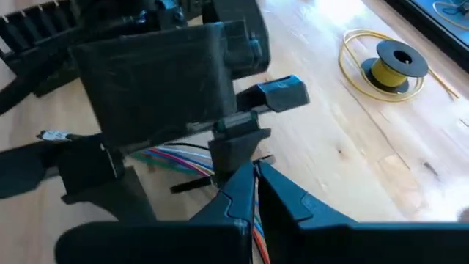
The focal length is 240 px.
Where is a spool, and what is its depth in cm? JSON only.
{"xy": [401, 63], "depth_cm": 28.3}
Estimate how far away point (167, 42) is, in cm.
7.5
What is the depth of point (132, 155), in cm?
20.3
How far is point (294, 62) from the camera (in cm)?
30.5
